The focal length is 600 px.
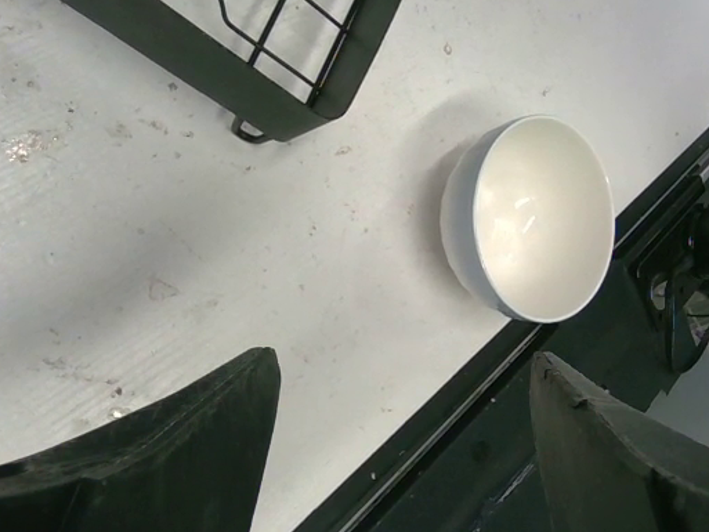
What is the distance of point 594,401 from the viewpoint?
9.9 cm

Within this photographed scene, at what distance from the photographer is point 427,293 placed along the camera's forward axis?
1.208 feet

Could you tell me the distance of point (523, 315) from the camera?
320 mm

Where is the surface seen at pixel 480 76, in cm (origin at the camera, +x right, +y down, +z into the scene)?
(8.3, -12.4, 38.9)

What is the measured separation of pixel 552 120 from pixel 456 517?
0.255 meters

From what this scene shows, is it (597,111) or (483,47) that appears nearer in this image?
(483,47)

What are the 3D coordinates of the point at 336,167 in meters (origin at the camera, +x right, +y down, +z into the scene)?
(-0.009, -0.054, 0.337)

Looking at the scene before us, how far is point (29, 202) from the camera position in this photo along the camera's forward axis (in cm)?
26.5

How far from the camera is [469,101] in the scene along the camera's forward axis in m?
0.385

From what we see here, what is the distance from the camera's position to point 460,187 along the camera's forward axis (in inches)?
12.44

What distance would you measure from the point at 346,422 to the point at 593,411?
257 millimetres

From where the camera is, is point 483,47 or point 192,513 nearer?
point 192,513

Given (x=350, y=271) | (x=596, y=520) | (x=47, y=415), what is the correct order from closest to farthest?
(x=596, y=520) < (x=47, y=415) < (x=350, y=271)

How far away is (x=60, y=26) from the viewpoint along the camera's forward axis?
27.1 cm

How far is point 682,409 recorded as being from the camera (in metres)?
0.514

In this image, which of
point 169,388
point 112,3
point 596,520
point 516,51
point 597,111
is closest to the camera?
point 596,520

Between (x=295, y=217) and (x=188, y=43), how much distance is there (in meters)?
0.113

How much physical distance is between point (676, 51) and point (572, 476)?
1.730 feet

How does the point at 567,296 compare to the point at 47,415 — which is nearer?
the point at 47,415

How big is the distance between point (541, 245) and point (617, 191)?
132mm

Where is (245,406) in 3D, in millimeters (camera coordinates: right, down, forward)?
(-22, 29, 123)

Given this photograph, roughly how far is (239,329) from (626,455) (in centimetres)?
25.1

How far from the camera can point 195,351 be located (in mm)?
298
